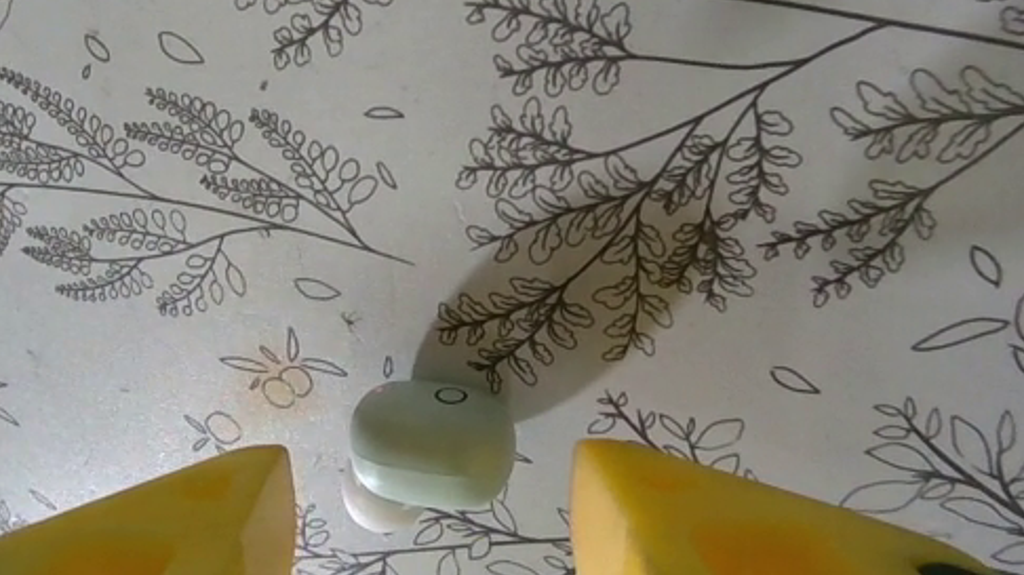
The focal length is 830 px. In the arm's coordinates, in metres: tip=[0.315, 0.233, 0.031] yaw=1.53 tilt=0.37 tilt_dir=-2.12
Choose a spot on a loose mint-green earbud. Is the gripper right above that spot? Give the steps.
Loose mint-green earbud: pixel (430, 449)
Going straight down, the gripper lands at: (454, 443)
Error right in the picture ≈ -0.003 m
Error up in the picture ≈ -0.001 m
Picture right, in the arm's axes = (cos(yaw), sin(yaw)) = (cos(1.53), sin(1.53)) = (0.041, 0.999)
Picture up, in the arm's axes = (-sin(yaw), cos(yaw)) = (-0.999, 0.041)
Move = error right × picture right + error up × picture up = -0.003 × (0.041, 0.999) + (-0.001) × (-0.999, 0.041) = (0.001, -0.003) m
Target = tip + move = (0.315, 0.233) + (0.001, -0.003) = (0.316, 0.230) m
Length of the move = √(0.001² + (-0.003)²) = 0.003 m
Lined up (within 0.02 m)? 0.003 < 0.02, so yes
